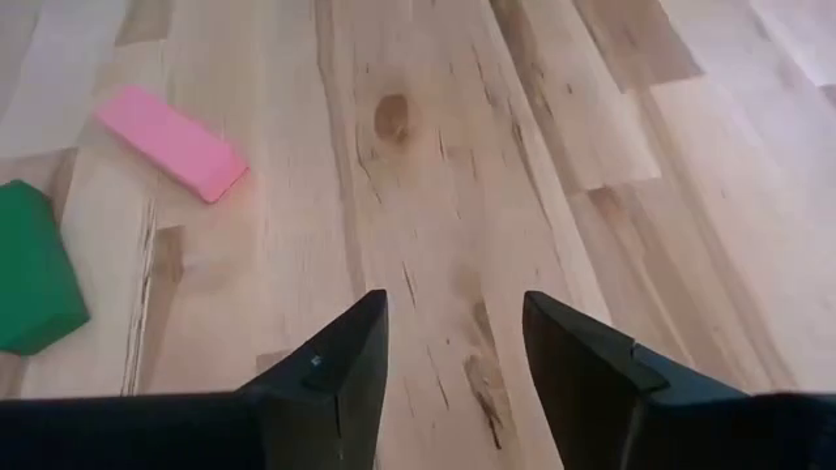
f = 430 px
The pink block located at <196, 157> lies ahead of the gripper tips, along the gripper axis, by 3 in.
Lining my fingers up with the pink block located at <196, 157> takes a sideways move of 4 in left.
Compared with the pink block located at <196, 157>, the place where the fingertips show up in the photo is lower.
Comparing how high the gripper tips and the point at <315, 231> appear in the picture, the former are lower.
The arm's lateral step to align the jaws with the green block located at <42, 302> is 6 in left.
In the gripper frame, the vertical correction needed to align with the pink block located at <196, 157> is 1 in up.
